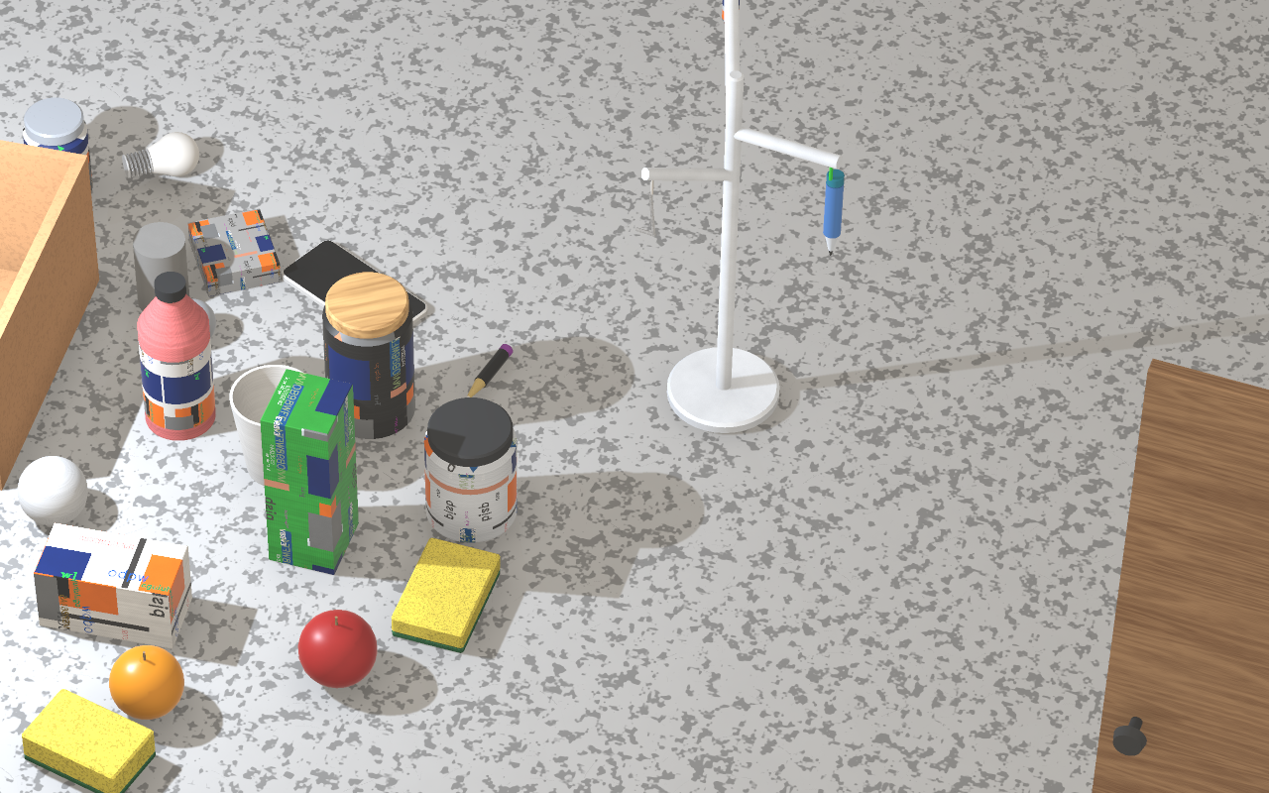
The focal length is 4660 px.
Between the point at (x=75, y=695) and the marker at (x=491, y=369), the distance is 0.58 m.
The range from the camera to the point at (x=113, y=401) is 4.56 m.
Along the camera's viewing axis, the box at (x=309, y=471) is 4.31 m out.
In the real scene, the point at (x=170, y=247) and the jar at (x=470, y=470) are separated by 0.44 m, point to point.
